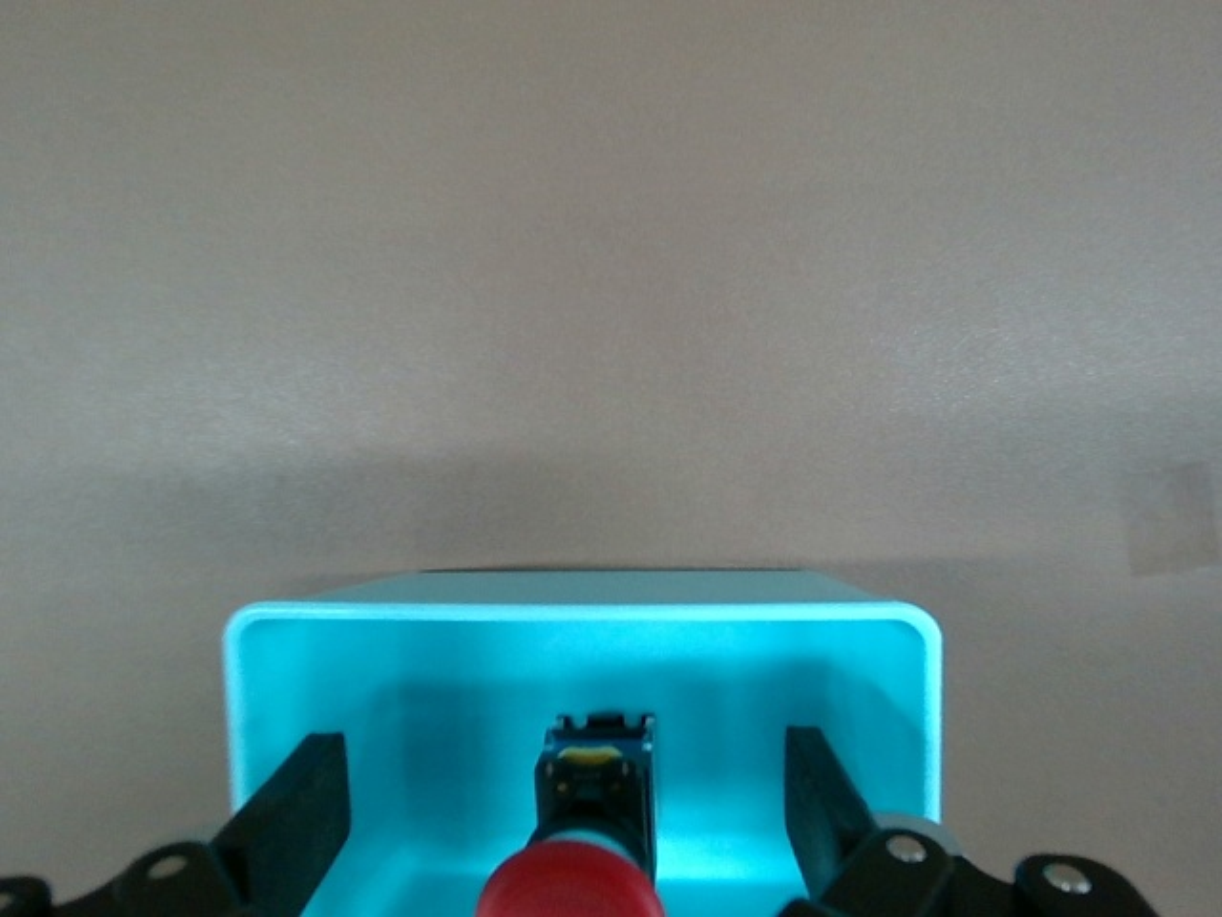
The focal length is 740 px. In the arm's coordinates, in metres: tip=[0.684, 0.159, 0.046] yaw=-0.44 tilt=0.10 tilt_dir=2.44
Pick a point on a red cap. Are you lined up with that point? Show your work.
Red cap: pixel (558, 877)
Where the gripper would land: (598, 669)
Error right in the image: about 0.002 m
Error up in the image: about -0.013 m
Image right, in the arm's axes = (cos(yaw), sin(yaw)) = (cos(-0.44), sin(-0.44)) = (0.905, -0.426)
Image up, in the arm's axes = (-sin(yaw), cos(yaw)) = (0.426, 0.905)
Move = error right * image right + error up * image up = 0.002 * (0.905, -0.426) + (-0.013) * (0.426, 0.905) = (-0.004, -0.013) m
New position = tip + move = (0.684, 0.159) + (-0.004, -0.013) = (0.680, 0.146) m
Distance to move = sqrt((-0.004)^2 + (-0.013)^2) = 0.014 m
Lined up (within 0.02 m)? 0.014 < 0.02, so yes
